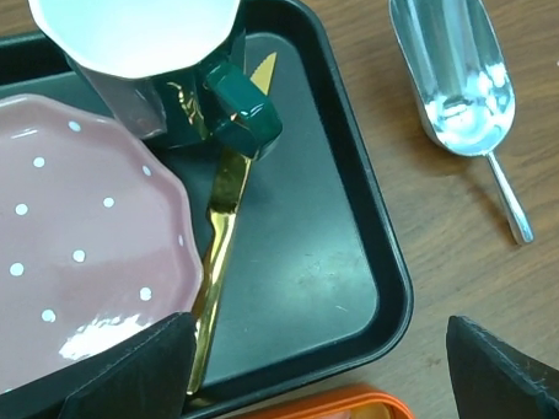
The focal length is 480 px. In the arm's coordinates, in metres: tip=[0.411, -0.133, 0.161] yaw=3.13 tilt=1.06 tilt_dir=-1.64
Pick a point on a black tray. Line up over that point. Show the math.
Black tray: pixel (318, 297)
Where the gripper would land: (304, 338)
Offset right in the picture ≈ 0.009 m
Offset up in the picture ≈ 0.024 m
Picture right, in the arm's axes = (cos(yaw), sin(yaw)) = (cos(3.13), sin(3.13)) = (-1.000, 0.012)
Picture up, in the arm's axes = (-sin(yaw), cos(yaw)) = (-0.012, -1.000)
Move = offset right * picture right + offset up * picture up = 0.009 * (-1.000, 0.012) + 0.024 * (-0.012, -1.000) = (-0.009, -0.024) m
New position = tip + move = (0.411, -0.133) + (-0.009, -0.024) = (0.402, -0.157) m
Length of the move = sqrt((-0.009)^2 + (-0.024)^2) = 0.026 m
Already lined up (within 0.02 m)? 0.026 >= 0.02, so no
